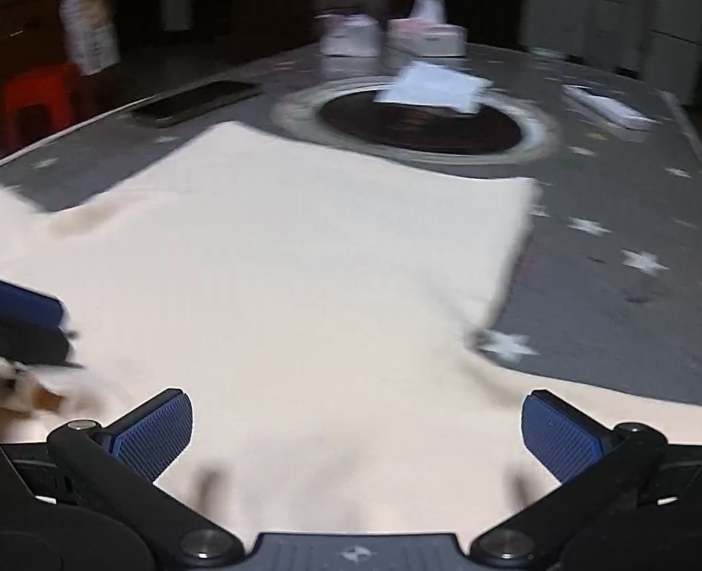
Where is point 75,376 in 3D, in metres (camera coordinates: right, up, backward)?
(-0.124, -0.042, -0.203)

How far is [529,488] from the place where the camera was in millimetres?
170

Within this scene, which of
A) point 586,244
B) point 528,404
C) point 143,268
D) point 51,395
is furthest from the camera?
point 586,244

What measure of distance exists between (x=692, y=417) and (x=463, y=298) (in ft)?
0.429

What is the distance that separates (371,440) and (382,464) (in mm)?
12

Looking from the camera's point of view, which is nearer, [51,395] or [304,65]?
[51,395]

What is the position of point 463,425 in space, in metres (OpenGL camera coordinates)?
(0.044, -0.055, -0.192)

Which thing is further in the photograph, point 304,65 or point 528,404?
point 304,65

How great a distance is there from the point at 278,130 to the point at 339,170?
13.5 cm

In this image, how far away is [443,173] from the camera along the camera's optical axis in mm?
411

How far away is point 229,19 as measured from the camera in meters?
3.578

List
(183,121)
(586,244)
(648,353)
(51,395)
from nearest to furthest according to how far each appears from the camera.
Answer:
(51,395) < (648,353) < (586,244) < (183,121)

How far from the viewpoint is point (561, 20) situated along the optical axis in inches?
155.25

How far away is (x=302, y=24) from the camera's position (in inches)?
150.53

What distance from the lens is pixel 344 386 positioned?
0.210 meters

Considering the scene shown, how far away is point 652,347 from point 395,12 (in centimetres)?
438.7

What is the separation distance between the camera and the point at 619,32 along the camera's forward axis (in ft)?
12.209

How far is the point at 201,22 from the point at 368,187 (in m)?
4.663

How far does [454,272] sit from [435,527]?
0.153 meters

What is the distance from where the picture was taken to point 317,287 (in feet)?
0.879

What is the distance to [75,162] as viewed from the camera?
1.388ft

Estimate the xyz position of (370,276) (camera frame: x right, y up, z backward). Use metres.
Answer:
(0.010, 0.005, -0.276)

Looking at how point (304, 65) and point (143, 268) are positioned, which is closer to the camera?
point (143, 268)
